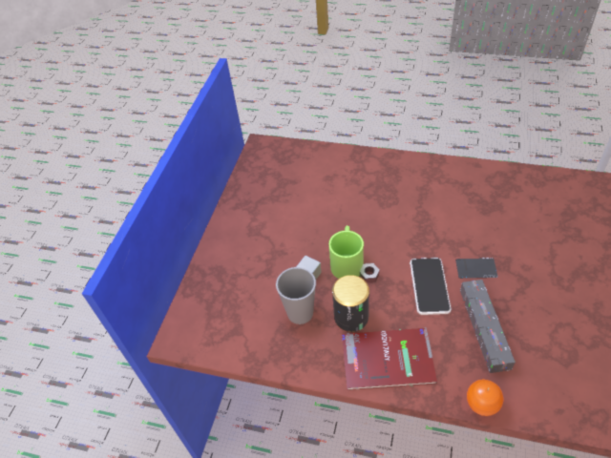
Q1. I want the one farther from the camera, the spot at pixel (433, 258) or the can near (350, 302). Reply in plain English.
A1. Looking at the spot at pixel (433, 258) and the can near (350, 302), the one further back is the spot at pixel (433, 258).

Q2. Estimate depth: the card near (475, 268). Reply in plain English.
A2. From the look of it, the card near (475, 268) is 1.28 m from the camera.

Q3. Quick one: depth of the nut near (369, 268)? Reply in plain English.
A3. The camera sees the nut near (369, 268) at a depth of 1.29 m.

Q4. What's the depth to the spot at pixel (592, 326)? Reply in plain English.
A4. The range from the camera to the spot at pixel (592, 326) is 1.17 m.

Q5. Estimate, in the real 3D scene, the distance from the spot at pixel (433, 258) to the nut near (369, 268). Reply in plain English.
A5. The 3D distance between the spot at pixel (433, 258) and the nut near (369, 268) comes to 0.15 m.

